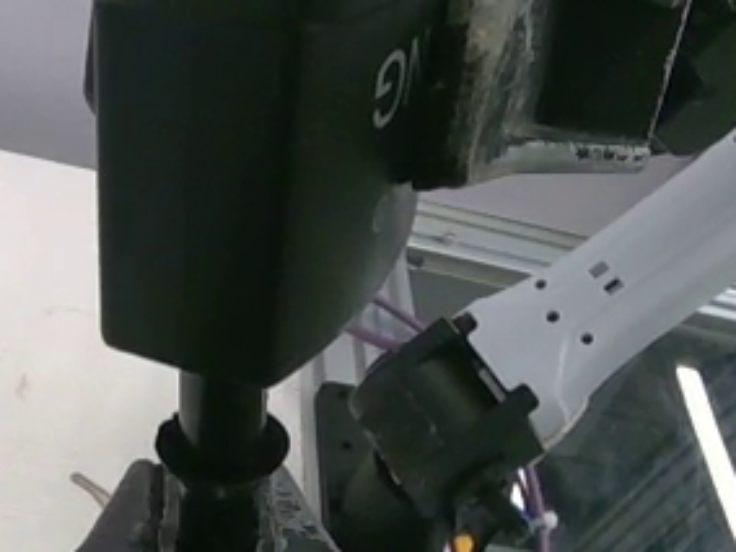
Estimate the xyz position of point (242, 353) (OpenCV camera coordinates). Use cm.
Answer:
(-1.1, 0.7, 8.9)

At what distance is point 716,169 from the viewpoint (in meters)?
0.49

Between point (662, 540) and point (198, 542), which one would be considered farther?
point (662, 540)

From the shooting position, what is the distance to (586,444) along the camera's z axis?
2.299 ft

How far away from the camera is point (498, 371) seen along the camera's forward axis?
482 mm

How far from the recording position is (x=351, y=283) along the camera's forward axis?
3.76 inches

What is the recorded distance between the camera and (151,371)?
1.956 feet

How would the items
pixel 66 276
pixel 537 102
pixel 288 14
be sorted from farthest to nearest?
pixel 66 276 > pixel 537 102 > pixel 288 14

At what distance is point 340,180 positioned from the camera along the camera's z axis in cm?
8.5

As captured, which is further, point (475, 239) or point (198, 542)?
point (475, 239)

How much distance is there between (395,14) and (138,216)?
0.03 meters

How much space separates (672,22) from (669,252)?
348 millimetres

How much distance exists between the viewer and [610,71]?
0.15 metres

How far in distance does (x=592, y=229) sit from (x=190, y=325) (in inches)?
31.66

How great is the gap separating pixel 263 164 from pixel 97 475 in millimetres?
489

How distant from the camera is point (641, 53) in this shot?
151mm

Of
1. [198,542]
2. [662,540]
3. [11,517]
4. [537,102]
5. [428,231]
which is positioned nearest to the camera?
[198,542]

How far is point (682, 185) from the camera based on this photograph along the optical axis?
494 mm

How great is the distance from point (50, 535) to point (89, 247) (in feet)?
0.71

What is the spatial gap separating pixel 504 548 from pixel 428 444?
0.17m

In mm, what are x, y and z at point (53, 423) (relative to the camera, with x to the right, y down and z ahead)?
(-174, 82, 543)

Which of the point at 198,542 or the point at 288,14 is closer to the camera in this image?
the point at 288,14

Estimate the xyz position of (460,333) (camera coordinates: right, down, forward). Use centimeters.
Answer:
(4.2, 2.8, 49.4)
